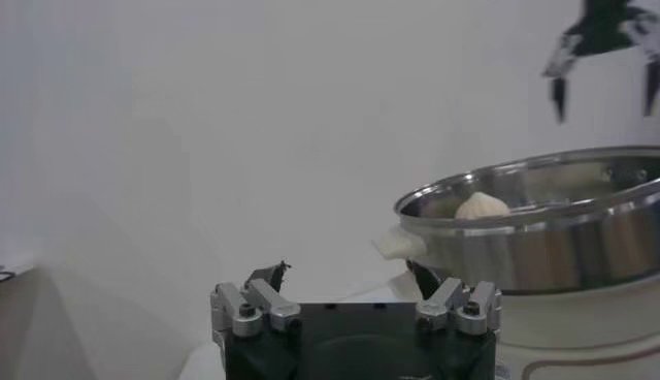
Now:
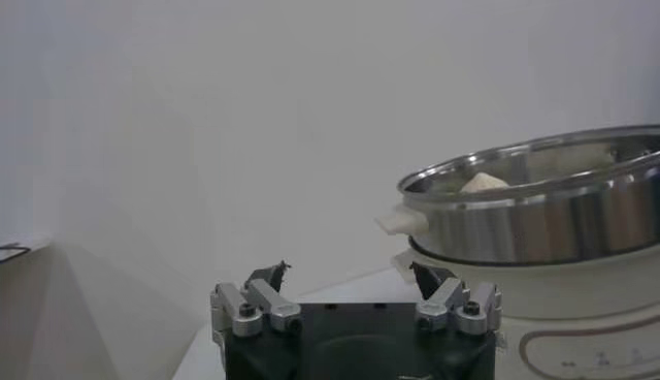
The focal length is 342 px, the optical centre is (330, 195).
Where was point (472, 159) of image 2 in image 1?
[469, 177]
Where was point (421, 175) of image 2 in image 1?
[417, 194]
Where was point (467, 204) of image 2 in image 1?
[466, 231]
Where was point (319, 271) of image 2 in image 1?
[314, 288]
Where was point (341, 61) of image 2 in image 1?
[336, 77]
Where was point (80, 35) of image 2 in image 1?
[71, 53]
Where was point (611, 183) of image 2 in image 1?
[611, 210]
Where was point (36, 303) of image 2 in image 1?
[21, 327]
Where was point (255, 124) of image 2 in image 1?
[249, 141]
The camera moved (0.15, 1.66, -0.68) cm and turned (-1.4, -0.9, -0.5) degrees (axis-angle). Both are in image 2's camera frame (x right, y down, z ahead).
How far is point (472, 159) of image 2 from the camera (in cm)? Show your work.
Same point in image 1: (469, 177)
Lens distortion: small
With the camera's turn undone = (469, 177) rotated by (1.4, 0.9, 0.5) degrees = (476, 170)
Shift in y = 170 − 159 = 11 px
Pixels from centre = 170 − 195 = -25 px
Depth = (focal length × move down − pixels from centre × move ahead) ÷ shift = (342 × 1.66 − (-25) × (-0.68)) ÷ 11 = (567.72 − 17) ÷ 11 = 550.72 ÷ 11 = 50.1 cm
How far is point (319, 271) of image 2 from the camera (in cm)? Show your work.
Same point in image 1: (314, 288)
Lens distortion: small
With the camera's turn undone = (314, 288) rotated by (1.4, 0.9, 0.5) degrees = (319, 279)
Shift in y = 279 − 271 = 8 px, too small to triangulate
Depth by eye ≈ 70.6 cm
